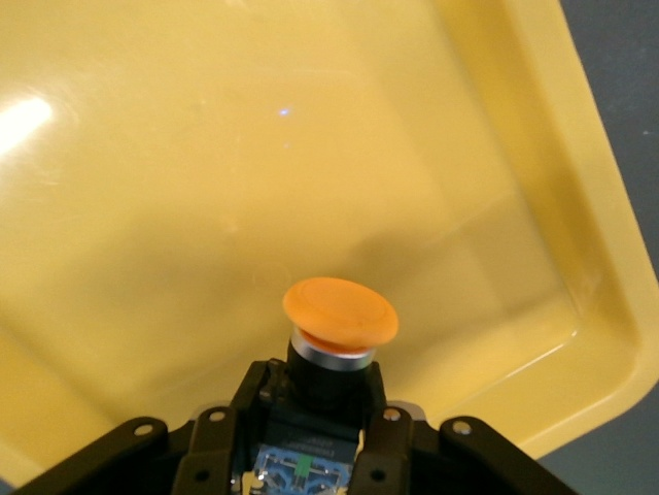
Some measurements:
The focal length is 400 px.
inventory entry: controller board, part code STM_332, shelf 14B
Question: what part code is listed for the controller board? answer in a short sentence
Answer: the part code is STM_332.

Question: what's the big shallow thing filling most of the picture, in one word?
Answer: tray

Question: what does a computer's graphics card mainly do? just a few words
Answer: renders images for the display

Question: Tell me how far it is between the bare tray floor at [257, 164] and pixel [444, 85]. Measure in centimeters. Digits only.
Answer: 7.8

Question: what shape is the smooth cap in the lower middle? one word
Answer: round

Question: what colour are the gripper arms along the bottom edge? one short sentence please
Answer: the gripper arms are black.

